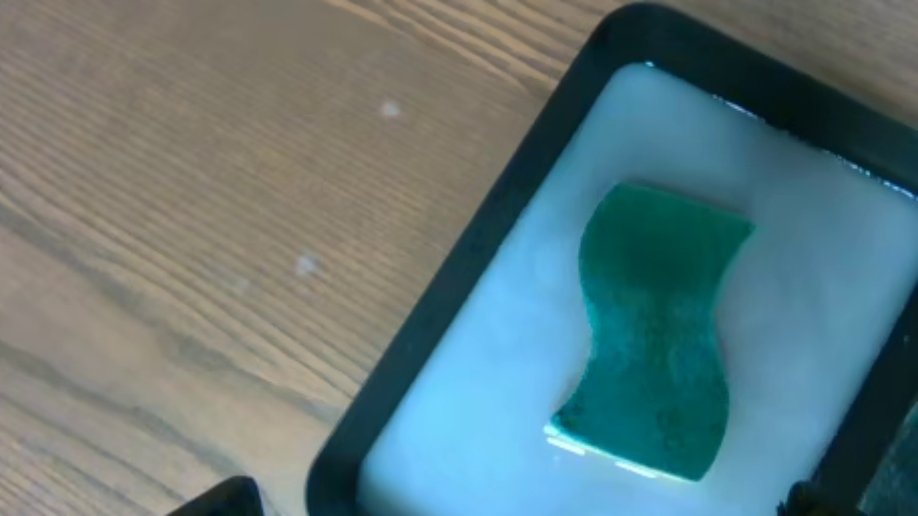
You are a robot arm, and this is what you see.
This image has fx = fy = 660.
Q: If you kept only the pixel columns with index below width / 2, would the green sponge still be visible?
A: No
Q: Which side of centre, left or right, is the only one the green sponge is present in?
A: Right
Q: Suppose someone pokes the small rectangular black tray at (647, 33) so it slides right in the picture; does it go away from the centre or toward the centre of the frame?
A: Away from the centre
